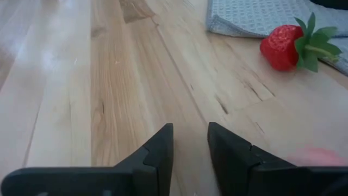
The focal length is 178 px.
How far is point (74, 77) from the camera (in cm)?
16.5
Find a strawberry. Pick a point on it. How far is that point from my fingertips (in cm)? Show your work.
Where the fingertips would meet: pixel (191, 129), depth ~ 10.9 cm
Strawberry: pixel (282, 47), depth ~ 11.9 cm
Forward = object depth - fingertip depth = 11.9 - 10.9 = 1.0 cm
Right of the fingertips ~ 6.3 cm
Down from the fingertips ~ -5.4 cm
Straight-line distance = sqrt(forward**2 + right**2 + down**2) = sqrt(1.0**2 + 6.3**2 + (-5.4)**2) = 8.4 cm
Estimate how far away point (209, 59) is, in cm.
15.5
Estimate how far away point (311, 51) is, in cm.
11.8
